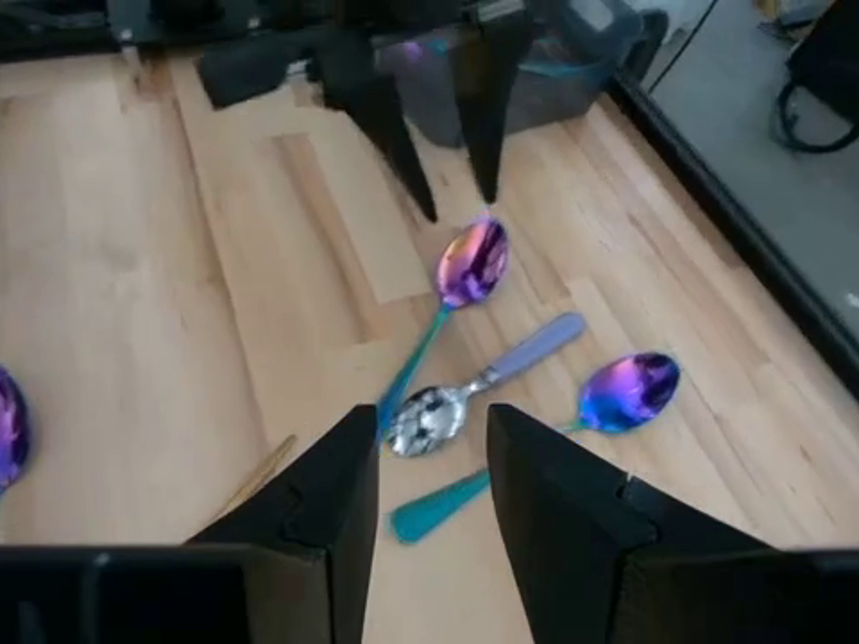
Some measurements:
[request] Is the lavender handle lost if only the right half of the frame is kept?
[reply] no
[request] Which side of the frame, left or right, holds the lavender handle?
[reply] right
